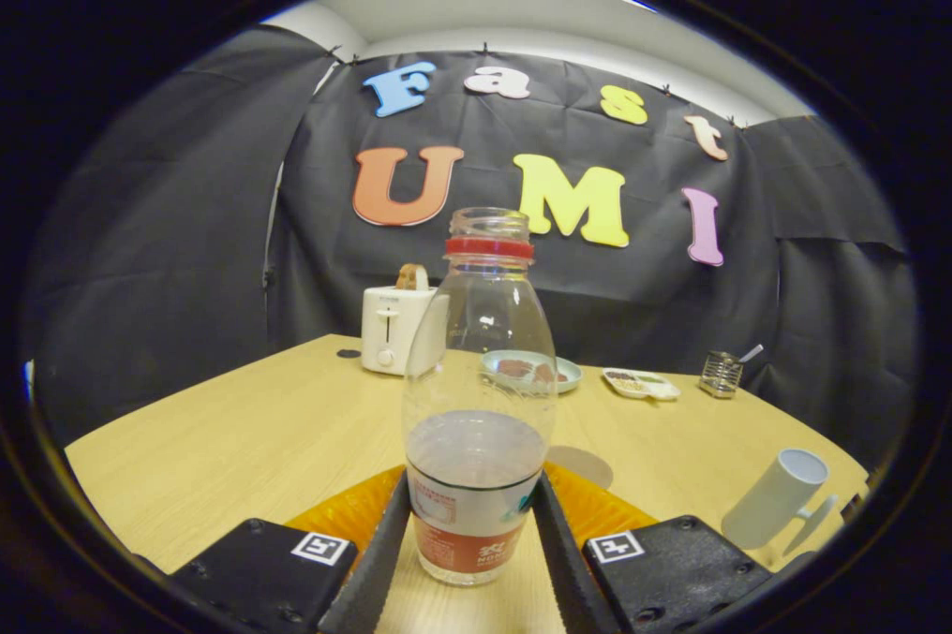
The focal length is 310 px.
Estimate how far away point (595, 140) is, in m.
0.69
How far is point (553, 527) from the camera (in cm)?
9.0
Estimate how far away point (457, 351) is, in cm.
9.9
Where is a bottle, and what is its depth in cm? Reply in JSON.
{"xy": [480, 394], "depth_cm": 9.8}
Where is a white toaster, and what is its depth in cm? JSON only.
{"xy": [392, 307], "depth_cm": 48.9}
